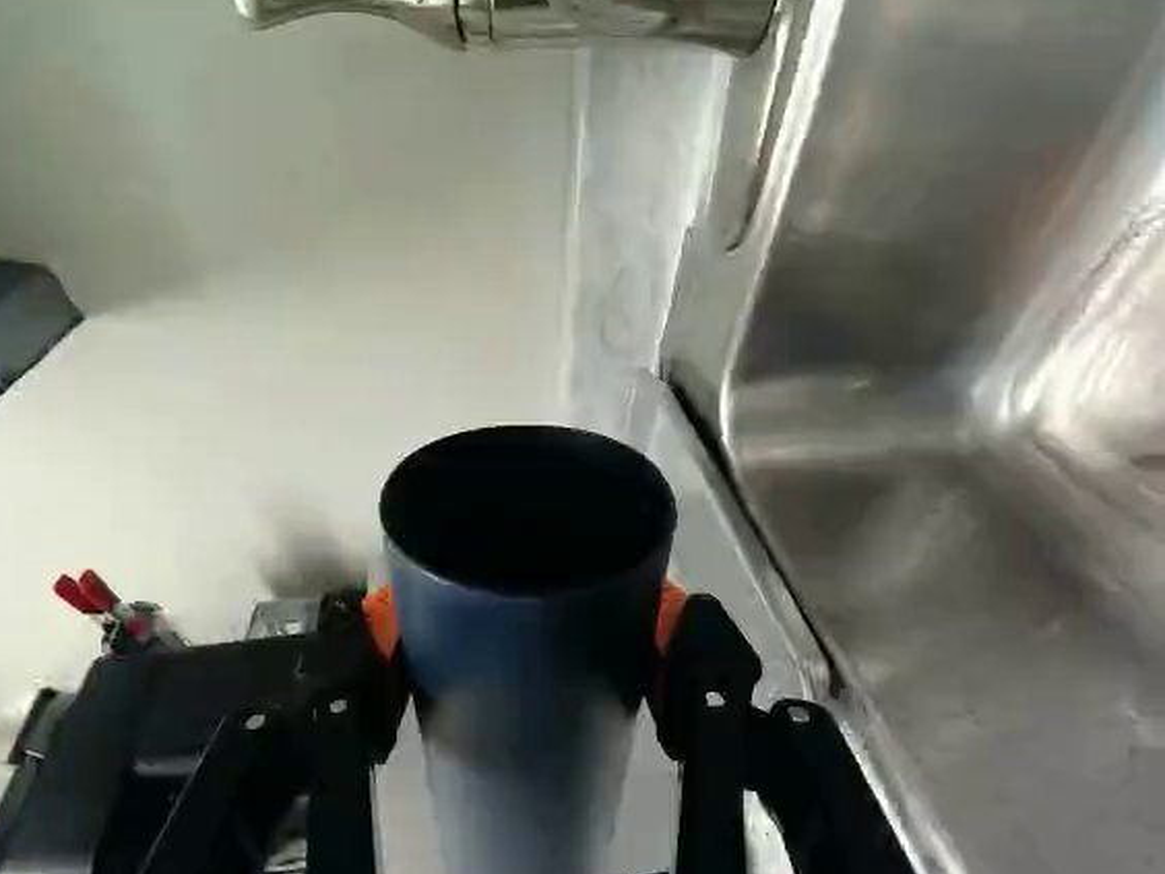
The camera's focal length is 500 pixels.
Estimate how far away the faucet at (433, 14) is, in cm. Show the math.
Real size ≈ 25.7 cm
Opposite edges: (242, 14), (771, 14)
Apparent size = 771 − 242 = 529 px
Depth = focal length × real size / apparent size = 500 × 25.7 / 529 = 24.3 cm
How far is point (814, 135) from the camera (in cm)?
26.3
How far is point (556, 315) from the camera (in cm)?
48.1
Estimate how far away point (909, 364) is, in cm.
35.2
